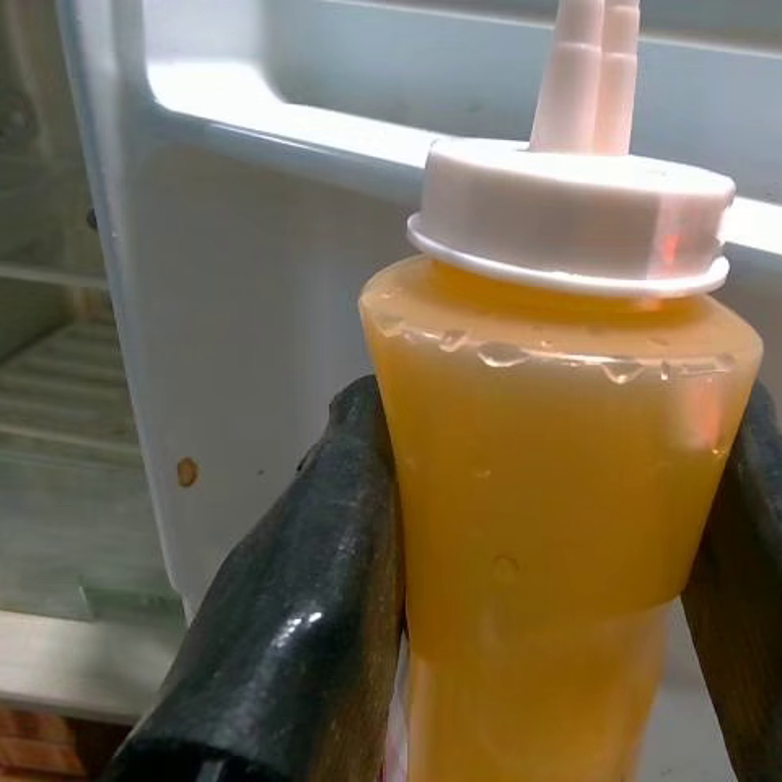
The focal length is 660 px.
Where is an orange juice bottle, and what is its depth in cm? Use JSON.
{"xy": [564, 375], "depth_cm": 6.0}
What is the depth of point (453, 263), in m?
0.066
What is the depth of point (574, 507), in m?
0.067
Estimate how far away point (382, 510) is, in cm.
6.6
